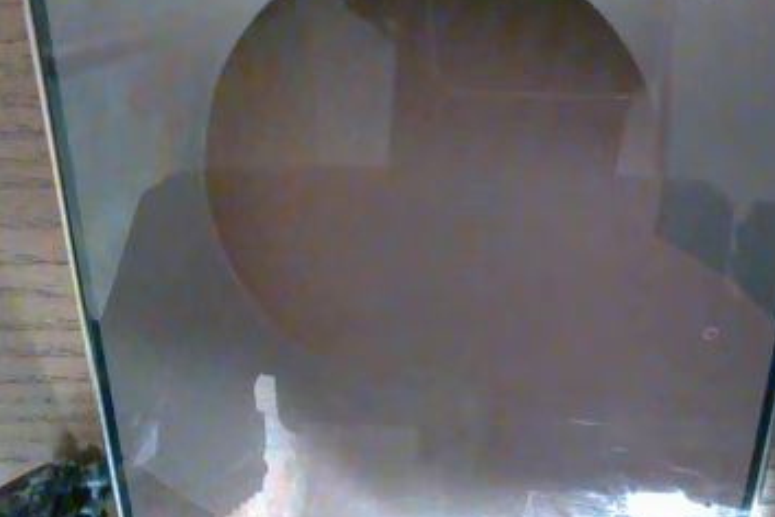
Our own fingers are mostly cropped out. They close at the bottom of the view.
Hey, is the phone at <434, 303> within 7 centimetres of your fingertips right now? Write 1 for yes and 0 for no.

1

